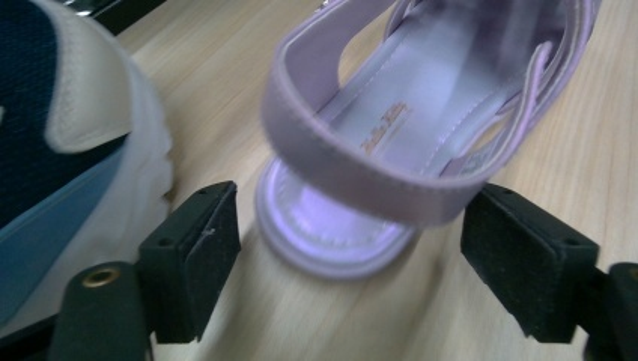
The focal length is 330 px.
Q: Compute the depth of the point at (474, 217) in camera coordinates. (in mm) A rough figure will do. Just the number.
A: 87
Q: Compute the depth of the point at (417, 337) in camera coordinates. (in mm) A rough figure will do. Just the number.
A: 101
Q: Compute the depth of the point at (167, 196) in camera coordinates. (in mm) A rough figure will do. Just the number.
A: 121
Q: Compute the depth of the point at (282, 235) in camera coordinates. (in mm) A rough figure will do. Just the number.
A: 111
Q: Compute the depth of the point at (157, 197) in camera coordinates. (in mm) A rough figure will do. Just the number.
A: 113
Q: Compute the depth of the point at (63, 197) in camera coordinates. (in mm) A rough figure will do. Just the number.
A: 80
